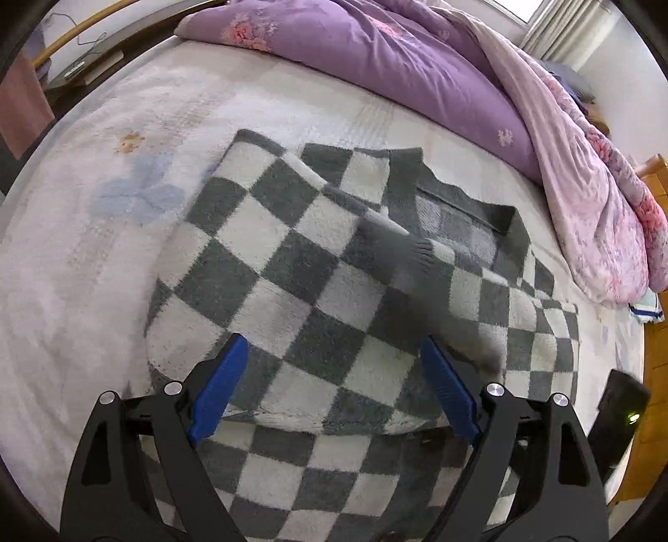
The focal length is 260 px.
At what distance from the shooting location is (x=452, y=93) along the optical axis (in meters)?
0.308

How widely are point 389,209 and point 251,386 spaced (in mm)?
198

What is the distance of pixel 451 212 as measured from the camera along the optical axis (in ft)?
0.888

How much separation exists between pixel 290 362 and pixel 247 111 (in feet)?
0.912

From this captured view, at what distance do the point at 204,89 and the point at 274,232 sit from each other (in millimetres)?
255

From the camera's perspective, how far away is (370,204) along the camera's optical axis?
240 mm

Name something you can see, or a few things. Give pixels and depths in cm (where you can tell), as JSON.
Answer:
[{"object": "purple quilt", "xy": [375, 50]}, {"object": "white printed sheet", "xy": [83, 208]}, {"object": "grey-and-white checked knit cardigan", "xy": [292, 267], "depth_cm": 19.1}, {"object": "pink quilt", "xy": [584, 179]}]

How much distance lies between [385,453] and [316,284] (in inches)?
5.81

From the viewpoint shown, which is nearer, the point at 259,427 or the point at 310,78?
the point at 259,427

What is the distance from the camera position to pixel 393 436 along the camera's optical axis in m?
0.169

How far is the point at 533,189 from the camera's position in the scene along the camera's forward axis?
368mm

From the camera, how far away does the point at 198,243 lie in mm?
162

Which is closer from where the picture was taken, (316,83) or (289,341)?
(289,341)

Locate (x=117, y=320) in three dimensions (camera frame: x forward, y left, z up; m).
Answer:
(0.147, 0.173, -0.040)

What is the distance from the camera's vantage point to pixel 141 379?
0.138 meters

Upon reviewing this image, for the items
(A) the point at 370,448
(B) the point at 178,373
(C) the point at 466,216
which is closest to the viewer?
(B) the point at 178,373

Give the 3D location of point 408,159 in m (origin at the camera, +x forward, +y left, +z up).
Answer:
(0.254, -0.080, 0.122)

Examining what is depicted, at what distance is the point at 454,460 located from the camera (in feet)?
0.556
